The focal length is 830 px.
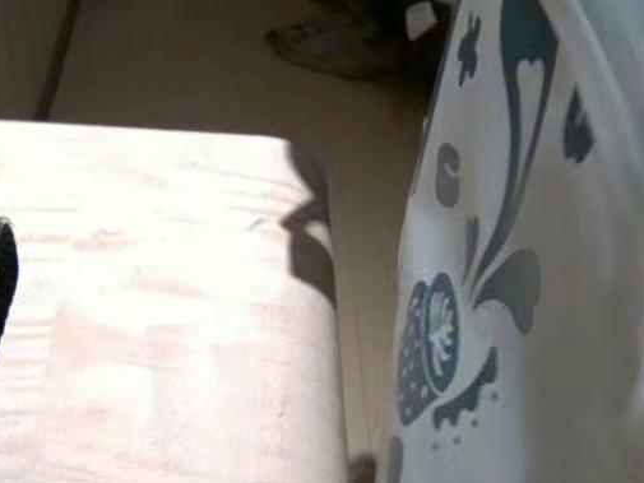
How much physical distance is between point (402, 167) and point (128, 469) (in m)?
1.389

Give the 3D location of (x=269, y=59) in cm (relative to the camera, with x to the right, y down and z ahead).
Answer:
(-12.0, -40.2, 185.7)

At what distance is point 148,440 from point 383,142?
142.8cm

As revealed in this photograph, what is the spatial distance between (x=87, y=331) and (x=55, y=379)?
2.8 centimetres

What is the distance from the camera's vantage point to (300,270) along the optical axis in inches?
16.06

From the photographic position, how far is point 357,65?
1857mm

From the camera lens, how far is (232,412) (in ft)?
1.131

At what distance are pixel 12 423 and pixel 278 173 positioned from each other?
0.648 ft

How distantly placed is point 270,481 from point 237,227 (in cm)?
14.1

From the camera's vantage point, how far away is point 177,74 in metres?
1.771

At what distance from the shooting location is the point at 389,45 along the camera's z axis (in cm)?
189.8

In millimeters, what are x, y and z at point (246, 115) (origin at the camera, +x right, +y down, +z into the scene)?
(-157, -257, 1710)

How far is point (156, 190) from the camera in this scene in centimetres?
43.1

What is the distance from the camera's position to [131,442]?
32.7 cm

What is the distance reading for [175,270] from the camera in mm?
395

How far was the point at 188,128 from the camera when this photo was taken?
5.464 feet

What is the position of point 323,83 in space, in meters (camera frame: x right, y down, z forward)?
(-0.002, -0.340, 1.823)

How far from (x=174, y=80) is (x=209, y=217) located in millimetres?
1397
